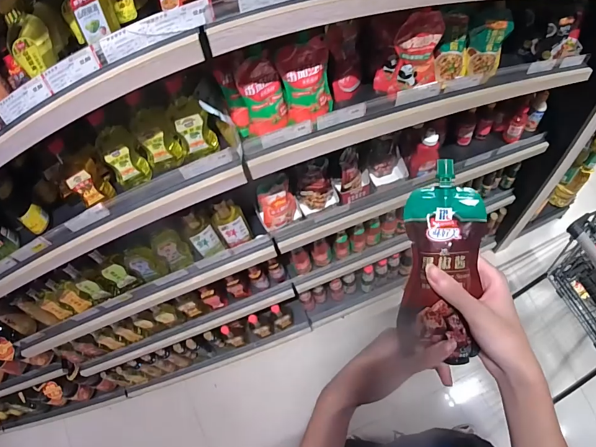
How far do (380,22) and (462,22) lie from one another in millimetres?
158

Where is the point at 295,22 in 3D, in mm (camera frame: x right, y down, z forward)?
(-15, -254, 439)

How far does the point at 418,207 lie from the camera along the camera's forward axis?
341mm

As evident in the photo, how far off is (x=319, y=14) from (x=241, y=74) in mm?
164

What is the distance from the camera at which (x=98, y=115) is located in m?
0.52

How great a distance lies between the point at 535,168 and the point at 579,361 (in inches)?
39.54

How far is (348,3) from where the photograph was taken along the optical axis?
430 mm

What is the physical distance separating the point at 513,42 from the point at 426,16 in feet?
1.25

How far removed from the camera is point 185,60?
1.446 feet

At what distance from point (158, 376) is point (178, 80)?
1.38m

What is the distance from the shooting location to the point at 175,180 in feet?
2.16

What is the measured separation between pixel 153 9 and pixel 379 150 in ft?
2.14

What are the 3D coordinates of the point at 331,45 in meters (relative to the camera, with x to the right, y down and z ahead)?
(0.044, -0.298, 0.593)

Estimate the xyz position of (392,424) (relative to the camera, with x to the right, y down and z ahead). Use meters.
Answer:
(0.327, 0.776, 1.292)

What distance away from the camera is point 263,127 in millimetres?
647

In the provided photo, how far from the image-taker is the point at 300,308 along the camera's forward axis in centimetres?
151.6

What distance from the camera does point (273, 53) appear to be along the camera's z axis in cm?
56.7

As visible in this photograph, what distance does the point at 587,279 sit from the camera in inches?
35.45
